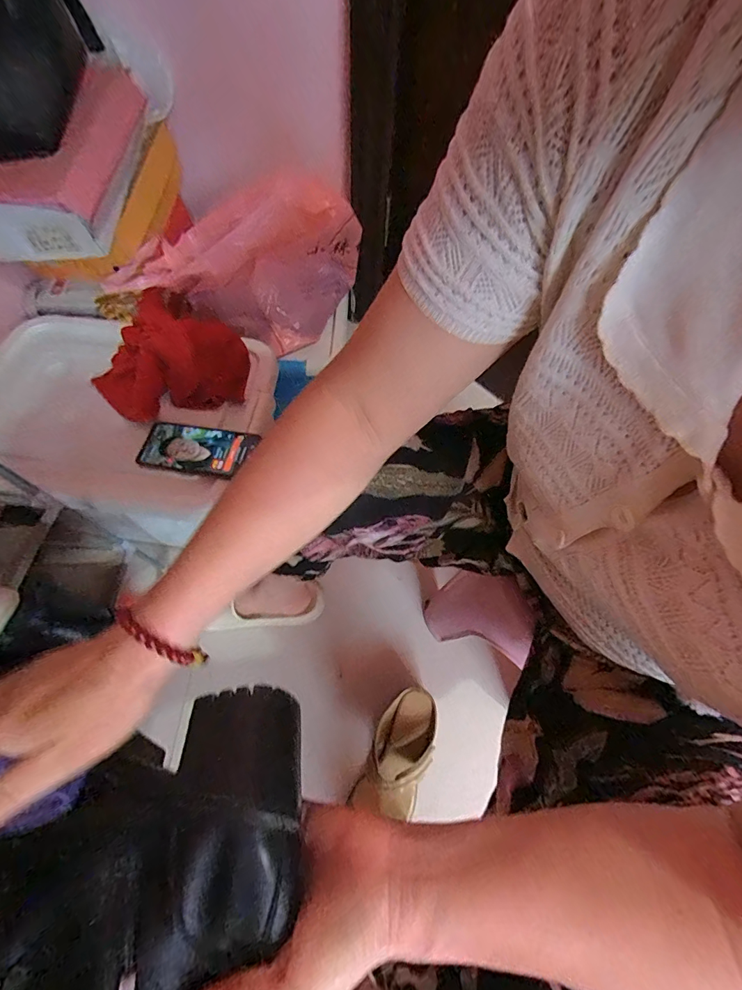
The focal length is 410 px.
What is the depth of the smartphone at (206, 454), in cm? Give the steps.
Edge pixels: (143, 443), (248, 457)
Real size across the line of sight ≈ 15.3 cm
Size in the image = √((248 − 143)² + (457 − 443)²) = 106 px
Distance from the camera = focal length × real size / size in the image = 410 × 15.3 / 106 = 59.2 cm
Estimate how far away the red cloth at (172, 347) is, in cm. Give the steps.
Edge pixels: (121, 332), (244, 401)
Real size across the line of sight ≈ 21.4 cm
Size in the image = √((244 − 121)² + (401 − 332)²) = 141 px
Distance from the camera = focal length × real size / size in the image = 410 × 21.4 / 141 = 62.2 cm
